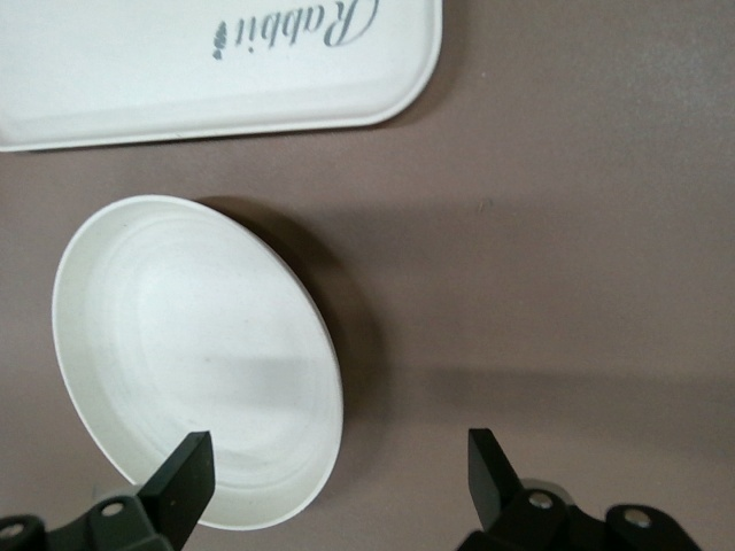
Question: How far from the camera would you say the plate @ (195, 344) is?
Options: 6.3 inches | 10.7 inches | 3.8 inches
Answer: 10.7 inches

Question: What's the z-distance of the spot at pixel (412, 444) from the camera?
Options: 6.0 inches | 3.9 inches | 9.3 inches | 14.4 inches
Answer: 9.3 inches

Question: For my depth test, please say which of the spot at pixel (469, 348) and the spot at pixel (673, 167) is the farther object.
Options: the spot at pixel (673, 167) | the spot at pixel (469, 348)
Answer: the spot at pixel (469, 348)

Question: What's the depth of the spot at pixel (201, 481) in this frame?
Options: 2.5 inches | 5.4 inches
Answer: 5.4 inches

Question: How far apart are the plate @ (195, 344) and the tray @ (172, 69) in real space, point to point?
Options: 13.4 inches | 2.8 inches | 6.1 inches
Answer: 6.1 inches

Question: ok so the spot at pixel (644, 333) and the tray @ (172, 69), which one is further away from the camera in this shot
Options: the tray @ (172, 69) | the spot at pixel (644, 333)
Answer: the tray @ (172, 69)

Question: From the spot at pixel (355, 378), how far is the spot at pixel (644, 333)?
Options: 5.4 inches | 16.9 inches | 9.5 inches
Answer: 5.4 inches

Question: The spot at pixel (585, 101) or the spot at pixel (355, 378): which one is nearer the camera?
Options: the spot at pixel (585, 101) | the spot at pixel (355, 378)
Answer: the spot at pixel (585, 101)

